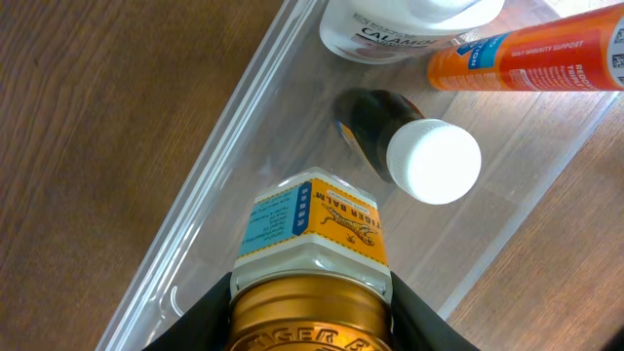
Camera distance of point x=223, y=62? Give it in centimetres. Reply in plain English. The camera is separated from point x=223, y=62 by 21 cm.
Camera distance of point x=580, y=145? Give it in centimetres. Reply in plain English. The camera is separated from point x=580, y=145 by 24 cm.
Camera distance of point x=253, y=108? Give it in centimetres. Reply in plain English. The camera is separated from point x=253, y=108 by 22 cm.
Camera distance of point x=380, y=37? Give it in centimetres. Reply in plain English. The camera is separated from point x=380, y=37 by 13 cm.
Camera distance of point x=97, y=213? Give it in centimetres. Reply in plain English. The camera is separated from point x=97, y=213 by 23 cm.
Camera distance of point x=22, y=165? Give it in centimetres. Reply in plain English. The camera is separated from point x=22, y=165 by 21 cm.
